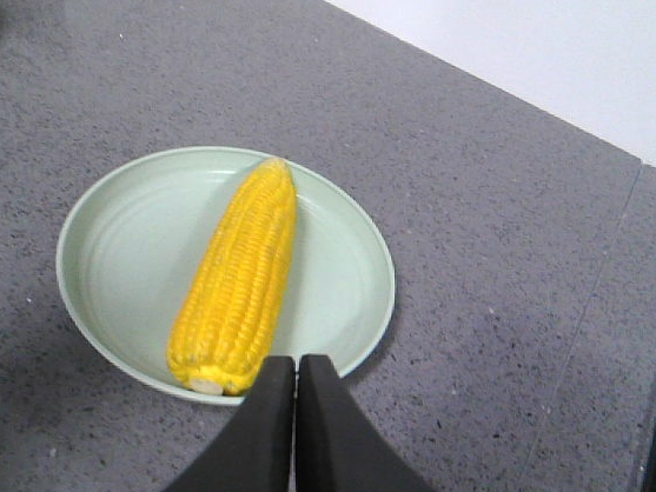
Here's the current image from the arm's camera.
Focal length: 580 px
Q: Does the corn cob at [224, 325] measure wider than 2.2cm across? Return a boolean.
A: true
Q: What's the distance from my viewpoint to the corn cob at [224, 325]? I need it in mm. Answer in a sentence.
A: The corn cob at [224, 325] sits 288mm from the camera.
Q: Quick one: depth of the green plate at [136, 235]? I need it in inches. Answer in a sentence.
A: In this image, the depth of the green plate at [136, 235] is roughly 14.4in.
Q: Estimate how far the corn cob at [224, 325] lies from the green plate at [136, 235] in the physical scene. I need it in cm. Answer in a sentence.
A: A string stretched from the green plate at [136, 235] to the corn cob at [224, 325] would measure 11.2cm.
